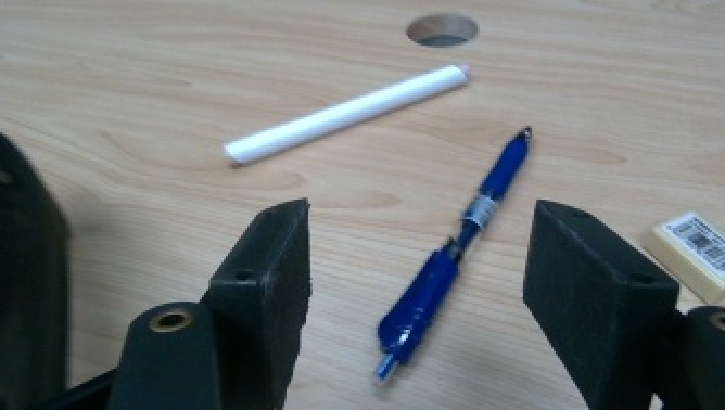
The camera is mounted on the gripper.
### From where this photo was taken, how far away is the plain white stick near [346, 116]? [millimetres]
257 mm

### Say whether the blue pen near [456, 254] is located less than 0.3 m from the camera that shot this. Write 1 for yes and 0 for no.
1

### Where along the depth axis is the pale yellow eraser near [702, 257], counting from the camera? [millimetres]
168 mm

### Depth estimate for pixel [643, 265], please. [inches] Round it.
3 in

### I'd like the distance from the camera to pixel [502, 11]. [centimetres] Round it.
34 cm

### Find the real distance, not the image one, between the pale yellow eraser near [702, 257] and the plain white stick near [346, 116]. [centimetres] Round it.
17 cm

